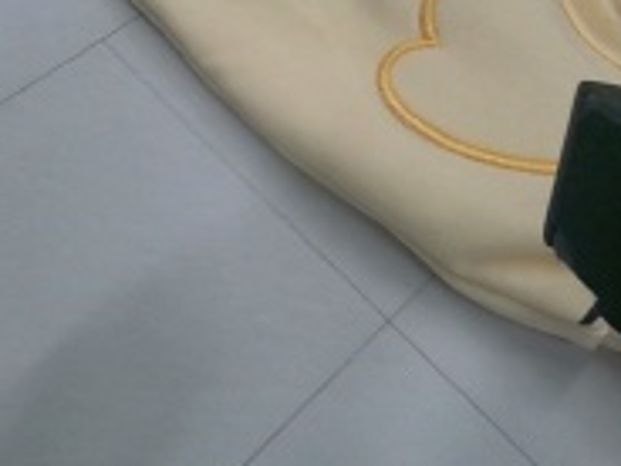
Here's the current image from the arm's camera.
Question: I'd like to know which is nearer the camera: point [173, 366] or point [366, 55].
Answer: point [173, 366]

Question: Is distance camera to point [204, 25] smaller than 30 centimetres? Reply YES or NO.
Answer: YES

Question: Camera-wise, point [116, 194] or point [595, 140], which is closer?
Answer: point [595, 140]

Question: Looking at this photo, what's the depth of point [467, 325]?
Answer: 15.8 centimetres

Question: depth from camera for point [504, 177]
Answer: 15.4 centimetres

